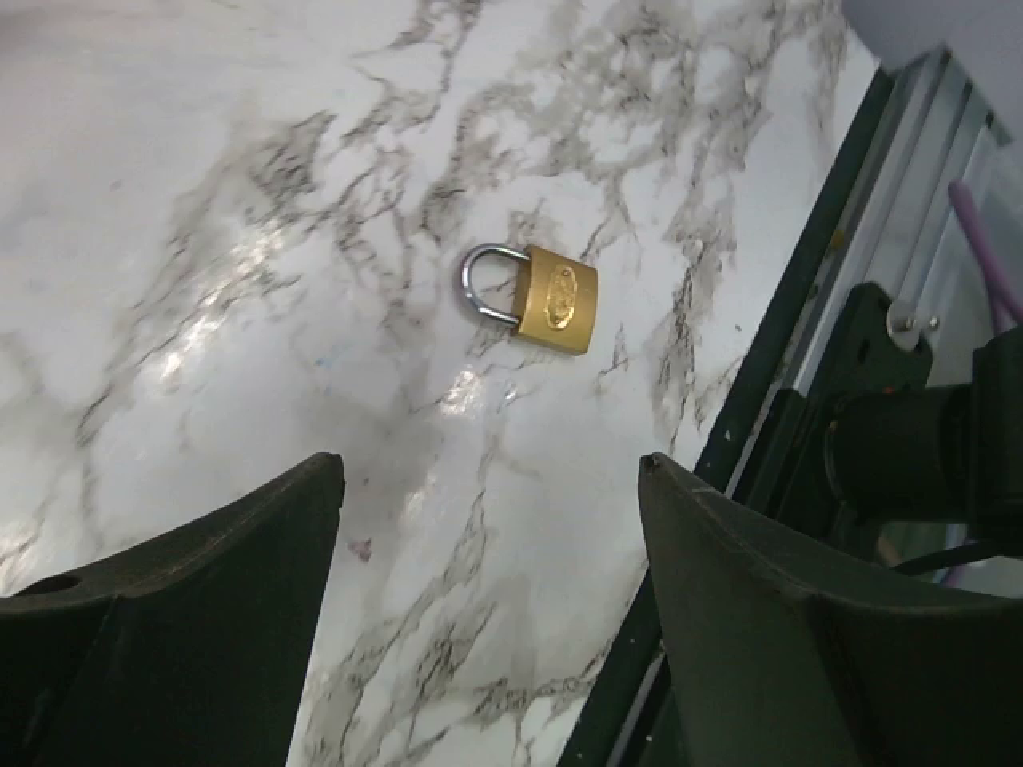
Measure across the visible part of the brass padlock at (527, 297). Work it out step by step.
Physical size ~ 3.5 cm
Endpoints: (516, 332), (543, 250)
Size in pixels = sqrt((543 - 516)**2 + (332 - 250)**2) = 86 px
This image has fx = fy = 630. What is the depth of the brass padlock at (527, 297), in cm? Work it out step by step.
Distance = focal length * physical size / size in pixels = 630 * 3.5 / 86 = 25.6 cm
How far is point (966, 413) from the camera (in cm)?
26.5
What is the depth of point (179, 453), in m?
0.188
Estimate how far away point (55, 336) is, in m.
0.177
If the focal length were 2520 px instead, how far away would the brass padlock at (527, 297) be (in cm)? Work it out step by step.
Distance = focal length * physical size / size in pixels = 2520 * 3.5 / 86 = 102.6 cm
